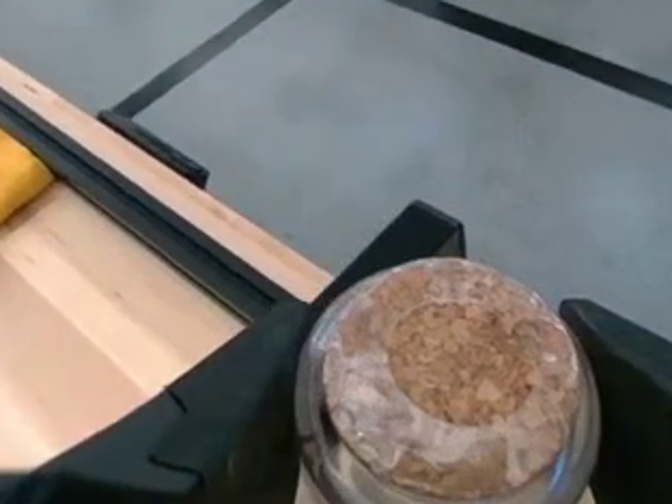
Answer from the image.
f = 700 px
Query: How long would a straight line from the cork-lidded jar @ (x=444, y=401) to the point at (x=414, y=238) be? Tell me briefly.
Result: About 58 mm, straight-line.
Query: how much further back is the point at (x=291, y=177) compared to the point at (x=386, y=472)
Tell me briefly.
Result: I'd say 1389 mm.
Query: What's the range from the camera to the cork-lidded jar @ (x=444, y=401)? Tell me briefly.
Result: Roughly 78 mm from the viewpoint.
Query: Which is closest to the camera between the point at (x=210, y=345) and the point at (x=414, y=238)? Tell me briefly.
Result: It looks like the point at (x=414, y=238) is nearer.
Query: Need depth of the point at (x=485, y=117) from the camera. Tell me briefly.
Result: Depth: 1473 mm.
